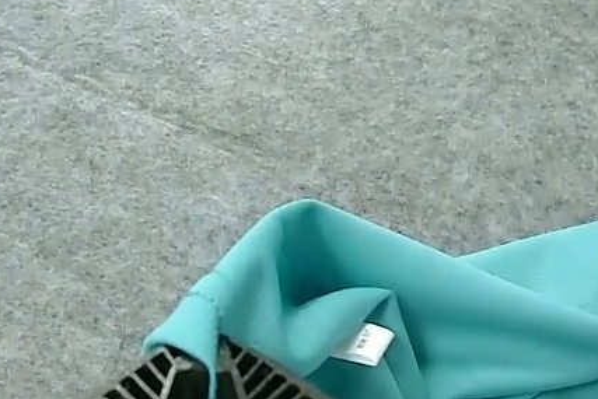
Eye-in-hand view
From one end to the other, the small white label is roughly 1.4 cm.
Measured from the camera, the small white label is 17.4 cm away.
